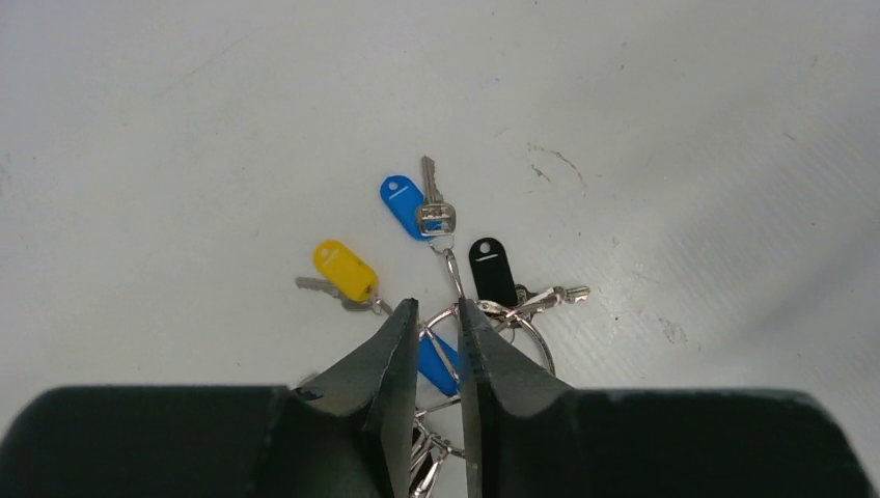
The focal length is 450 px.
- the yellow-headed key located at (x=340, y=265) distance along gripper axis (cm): 8.8
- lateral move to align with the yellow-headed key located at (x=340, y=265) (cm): left: 6.2
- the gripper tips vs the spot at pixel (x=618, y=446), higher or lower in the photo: higher
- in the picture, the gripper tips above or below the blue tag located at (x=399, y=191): below
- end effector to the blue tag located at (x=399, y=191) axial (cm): 12.6
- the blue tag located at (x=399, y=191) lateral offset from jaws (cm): left: 2.8
